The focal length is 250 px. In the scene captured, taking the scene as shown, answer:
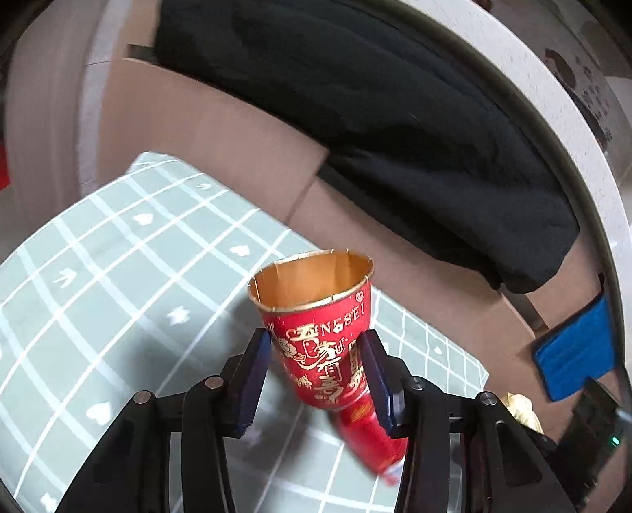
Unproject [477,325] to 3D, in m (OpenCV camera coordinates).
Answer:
(0.247, 0.102, 0.313)

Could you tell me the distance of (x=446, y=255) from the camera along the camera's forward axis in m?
0.267

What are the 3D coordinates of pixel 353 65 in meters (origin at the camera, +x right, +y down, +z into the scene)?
(0.035, -0.180, 0.182)

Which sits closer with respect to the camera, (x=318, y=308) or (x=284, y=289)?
(x=318, y=308)

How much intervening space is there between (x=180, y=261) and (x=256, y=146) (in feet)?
0.554

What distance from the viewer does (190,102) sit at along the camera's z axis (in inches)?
10.46

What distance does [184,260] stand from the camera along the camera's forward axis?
0.198 m

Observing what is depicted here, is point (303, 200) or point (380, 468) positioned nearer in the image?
point (380, 468)

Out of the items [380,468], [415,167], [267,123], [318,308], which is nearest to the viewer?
[318,308]

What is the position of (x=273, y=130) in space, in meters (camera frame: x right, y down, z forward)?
(-0.049, -0.148, 0.263)

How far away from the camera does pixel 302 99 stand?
0.222 meters

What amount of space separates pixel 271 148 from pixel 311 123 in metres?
0.061

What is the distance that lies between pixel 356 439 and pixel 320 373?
0.300ft

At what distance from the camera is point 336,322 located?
0.330 ft

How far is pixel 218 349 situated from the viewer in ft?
0.540

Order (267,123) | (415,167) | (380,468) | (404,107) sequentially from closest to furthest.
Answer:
(380,468) < (404,107) < (415,167) < (267,123)

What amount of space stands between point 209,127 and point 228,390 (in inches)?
12.75

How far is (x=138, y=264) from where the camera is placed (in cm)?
16.9

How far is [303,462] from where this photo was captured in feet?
0.441

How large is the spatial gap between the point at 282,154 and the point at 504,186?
0.828 feet

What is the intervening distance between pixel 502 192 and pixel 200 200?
0.330 m

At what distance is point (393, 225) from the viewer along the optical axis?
27.2 cm

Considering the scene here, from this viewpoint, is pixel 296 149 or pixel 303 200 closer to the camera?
pixel 296 149
